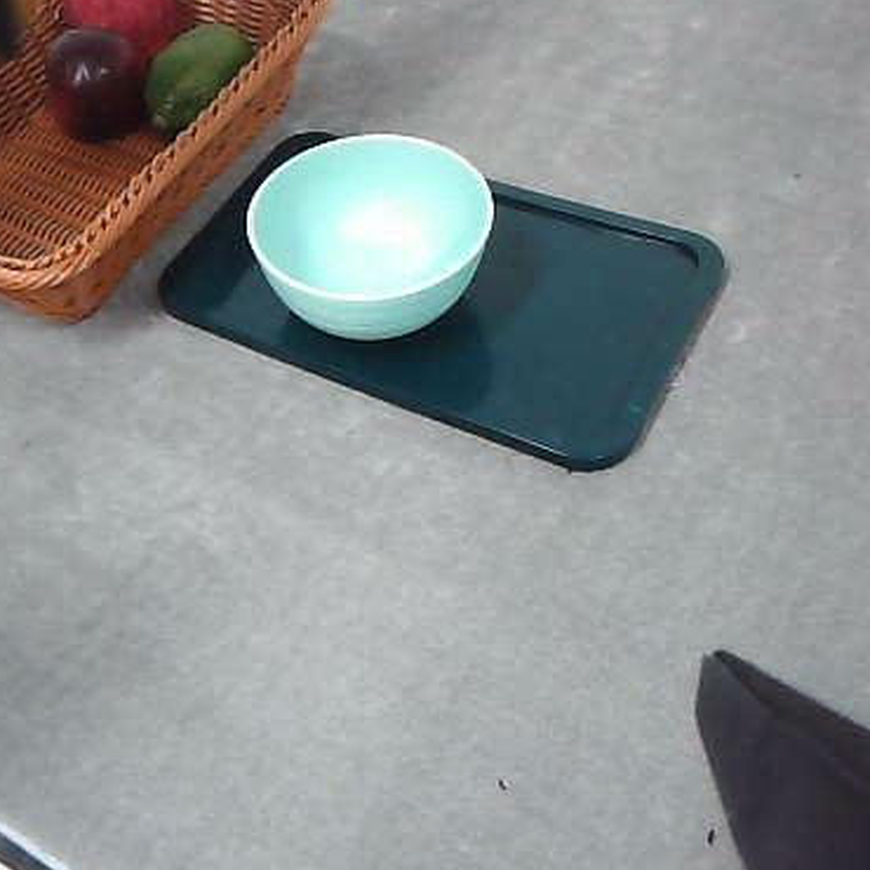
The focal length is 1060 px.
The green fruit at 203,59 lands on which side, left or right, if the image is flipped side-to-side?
right

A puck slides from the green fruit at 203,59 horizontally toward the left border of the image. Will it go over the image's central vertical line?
no

